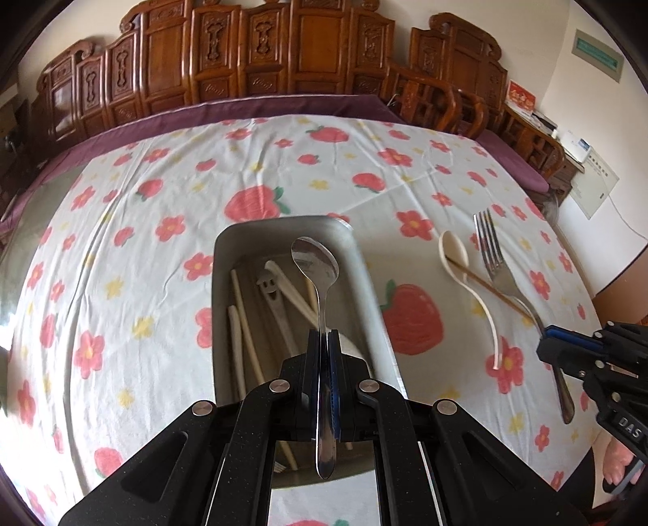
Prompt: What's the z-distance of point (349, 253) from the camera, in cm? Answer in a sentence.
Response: Looking through the camera, point (349, 253) is about 22.7 cm away.

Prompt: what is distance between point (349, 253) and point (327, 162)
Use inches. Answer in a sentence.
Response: The distance of point (349, 253) from point (327, 162) is about 8.5 in.

